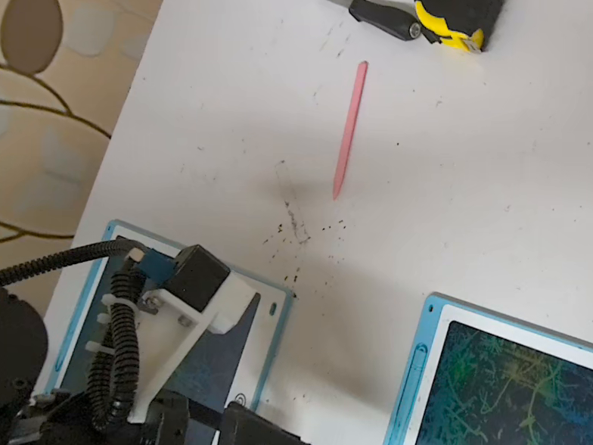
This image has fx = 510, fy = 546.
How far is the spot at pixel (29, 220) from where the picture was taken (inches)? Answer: 29.6 inches.
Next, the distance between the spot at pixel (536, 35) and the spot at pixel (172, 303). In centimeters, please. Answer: 30.5 centimeters.
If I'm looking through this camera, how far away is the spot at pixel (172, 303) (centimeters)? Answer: 32.4 centimeters.
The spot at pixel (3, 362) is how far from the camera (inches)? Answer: 10.4 inches.
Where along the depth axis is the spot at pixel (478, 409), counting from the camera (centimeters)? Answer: 31.7 centimeters.
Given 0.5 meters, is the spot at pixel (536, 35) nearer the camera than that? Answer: Yes.
